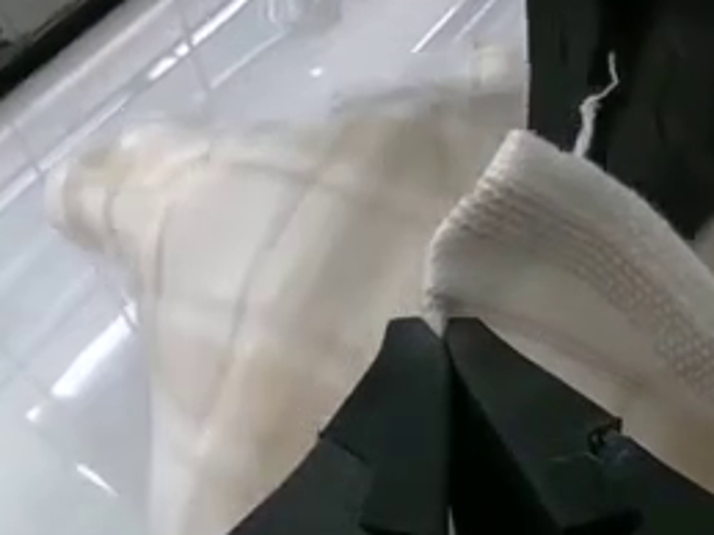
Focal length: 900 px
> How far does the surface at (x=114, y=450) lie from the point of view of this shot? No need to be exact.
The depth is 295 mm.
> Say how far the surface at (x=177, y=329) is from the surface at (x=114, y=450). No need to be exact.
Roughly 88 mm in a straight line.
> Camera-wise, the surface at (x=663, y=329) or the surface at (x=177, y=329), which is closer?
the surface at (x=663, y=329)
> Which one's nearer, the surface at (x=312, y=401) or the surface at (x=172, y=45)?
Should be the surface at (x=312, y=401).
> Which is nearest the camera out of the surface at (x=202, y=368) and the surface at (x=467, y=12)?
The surface at (x=202, y=368), I think.
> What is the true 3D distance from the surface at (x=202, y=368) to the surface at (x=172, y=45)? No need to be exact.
About 358 mm, straight-line.
